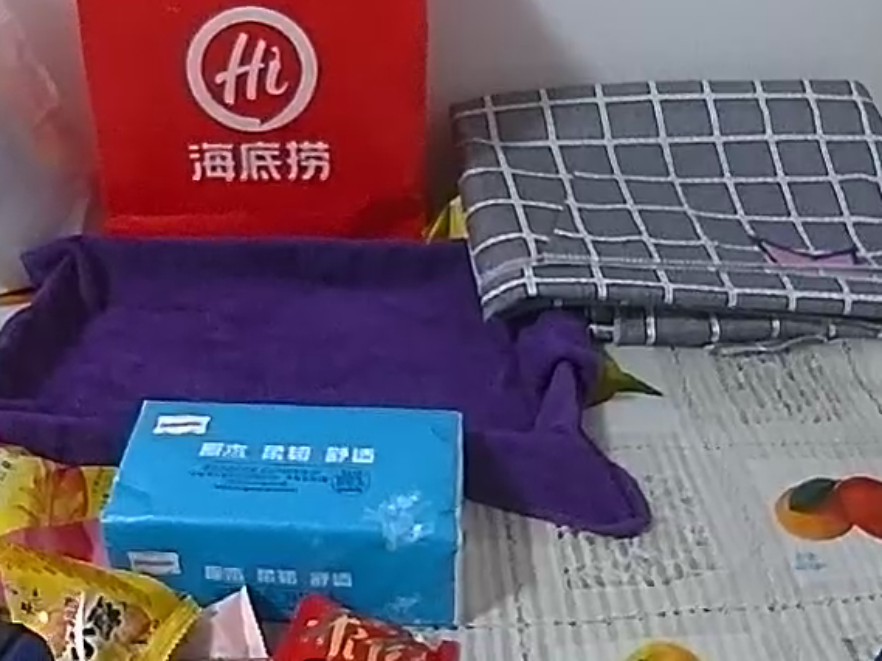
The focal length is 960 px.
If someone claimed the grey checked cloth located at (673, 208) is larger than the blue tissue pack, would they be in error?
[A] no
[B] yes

[A]

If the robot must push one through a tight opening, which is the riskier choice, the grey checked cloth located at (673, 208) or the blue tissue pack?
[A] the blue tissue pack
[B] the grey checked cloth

[B]

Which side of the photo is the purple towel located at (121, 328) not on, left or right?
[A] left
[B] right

[B]

